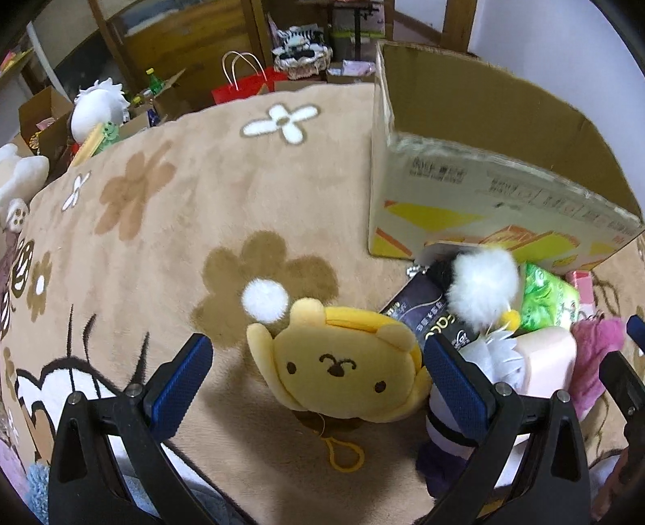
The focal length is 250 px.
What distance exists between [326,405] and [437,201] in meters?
0.120

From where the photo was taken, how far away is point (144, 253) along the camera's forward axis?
20.4cm

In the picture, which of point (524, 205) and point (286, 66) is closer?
point (524, 205)

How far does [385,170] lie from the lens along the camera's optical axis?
0.104 metres

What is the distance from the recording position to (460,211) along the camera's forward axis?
0.116 meters

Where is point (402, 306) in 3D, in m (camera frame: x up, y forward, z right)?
(-0.028, 0.151, 0.050)

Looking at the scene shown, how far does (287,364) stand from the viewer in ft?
0.404

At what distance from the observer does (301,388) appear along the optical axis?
4.68 inches

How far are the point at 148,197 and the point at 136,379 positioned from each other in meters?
0.196

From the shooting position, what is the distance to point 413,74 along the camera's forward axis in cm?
16.1

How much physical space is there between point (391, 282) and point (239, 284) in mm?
116

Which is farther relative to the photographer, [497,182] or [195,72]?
[195,72]

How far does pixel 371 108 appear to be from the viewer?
26.6 cm

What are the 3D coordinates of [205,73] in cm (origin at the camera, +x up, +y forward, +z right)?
(97.1, 90.4, -59.6)

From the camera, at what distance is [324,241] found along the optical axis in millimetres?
199

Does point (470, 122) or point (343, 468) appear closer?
point (343, 468)

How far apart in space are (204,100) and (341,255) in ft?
4.565
